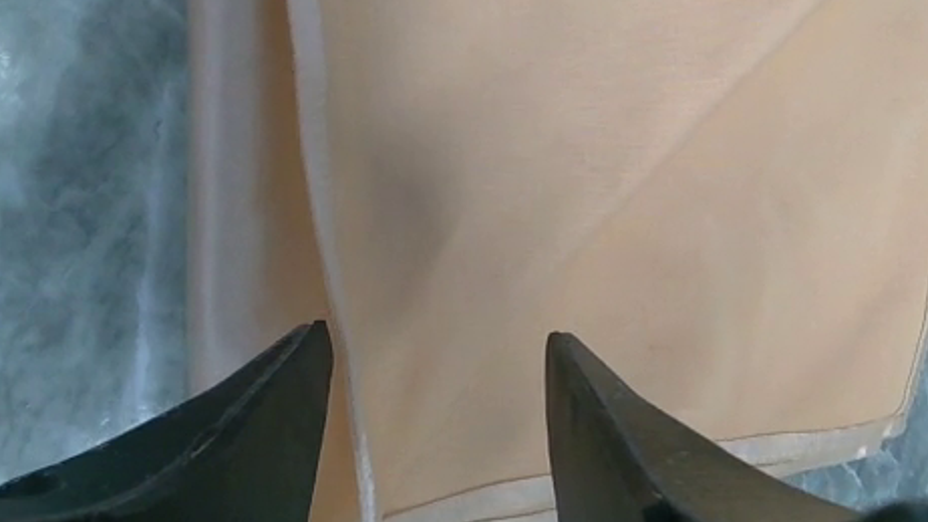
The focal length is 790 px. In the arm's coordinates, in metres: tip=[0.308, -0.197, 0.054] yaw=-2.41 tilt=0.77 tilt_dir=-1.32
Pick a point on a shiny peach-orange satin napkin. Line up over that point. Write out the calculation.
Shiny peach-orange satin napkin: at (596, 51)
Going straight down, the gripper lands at: (371, 293)
Error right in the picture: about 0.059 m
Error up in the picture: about 0.058 m
Picture right, in the arm's axes = (cos(yaw), sin(yaw)) = (cos(-2.41), sin(-2.41)) = (-0.744, -0.668)
Picture up, in the arm's axes = (-sin(yaw), cos(yaw)) = (0.668, -0.744)
Move = error right * picture right + error up * picture up = 0.059 * (-0.744, -0.668) + 0.058 * (0.668, -0.744) = (-0.005, -0.083) m
Target = tip + move = (0.308, -0.197) + (-0.005, -0.083) = (0.303, -0.280) m
Distance to move = sqrt((-0.005)^2 + (-0.083)^2) = 0.083 m
Lined up to begin with (within 0.02 m)? 0.083 >= 0.02, so no
